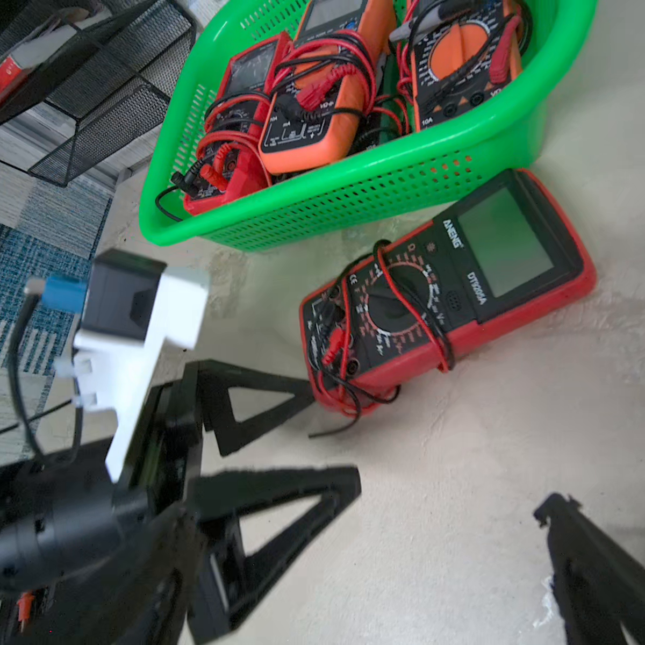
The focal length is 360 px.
**If I tell you to grab whichever is farther left in the image, which do you take, the red-cased multimeter at (495,263) or the orange-cased multimeter at (323,97)?**
the orange-cased multimeter

**If the arm slides the orange-cased multimeter at (323,97) to the right in the image, does that move it toward or away from the red-cased multimeter at (495,263)?**
toward

